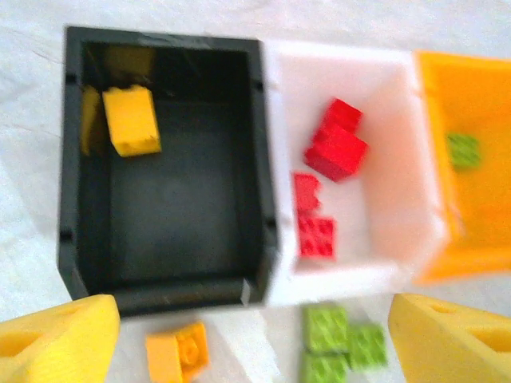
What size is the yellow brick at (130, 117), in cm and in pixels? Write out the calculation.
Actual size ~ 4.8 cm
Edge pixels: (126, 89), (137, 154)
Size in pixels = sqrt((137 - 126)**2 + (154 - 89)**2) = 66 px
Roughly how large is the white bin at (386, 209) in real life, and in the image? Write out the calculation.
Actual size ~ 18.4 cm
Edge pixels: (354, 47), (358, 294)
Size in pixels = sqrt((358 - 354)**2 + (294 - 47)**2) = 247 px
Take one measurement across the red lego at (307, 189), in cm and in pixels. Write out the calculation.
Actual size ~ 3.1 cm
Edge pixels: (306, 173), (309, 212)
Size in pixels = sqrt((309 - 306)**2 + (212 - 173)**2) = 39 px
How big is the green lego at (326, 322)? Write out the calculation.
Actual size ~ 3.5 cm
Edge pixels: (326, 306), (326, 353)
Size in pixels = 353 - 306 = 47 px
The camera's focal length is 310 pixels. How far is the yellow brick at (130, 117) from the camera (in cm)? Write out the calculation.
Distance = focal length * actual size / size in pixels = 310 * 4.8 / 66 = 22.5 cm
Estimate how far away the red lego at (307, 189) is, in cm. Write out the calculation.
Distance = focal length * actual size / size in pixels = 310 * 3.1 / 39 = 24.6 cm
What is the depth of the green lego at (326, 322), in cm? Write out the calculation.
Distance = focal length * actual size / size in pixels = 310 * 3.5 / 47 = 23.1 cm
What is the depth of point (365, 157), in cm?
28.7
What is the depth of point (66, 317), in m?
0.075
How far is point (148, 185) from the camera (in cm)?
25.1
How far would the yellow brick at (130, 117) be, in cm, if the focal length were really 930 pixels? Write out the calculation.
Distance = focal length * actual size / size in pixels = 930 * 4.8 / 66 = 67.6 cm
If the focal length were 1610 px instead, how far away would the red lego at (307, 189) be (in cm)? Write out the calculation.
Distance = focal length * actual size / size in pixels = 1610 * 3.1 / 39 = 128.0 cm
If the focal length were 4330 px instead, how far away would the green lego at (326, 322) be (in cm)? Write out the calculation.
Distance = focal length * actual size / size in pixels = 4330 * 3.5 / 47 = 322.4 cm
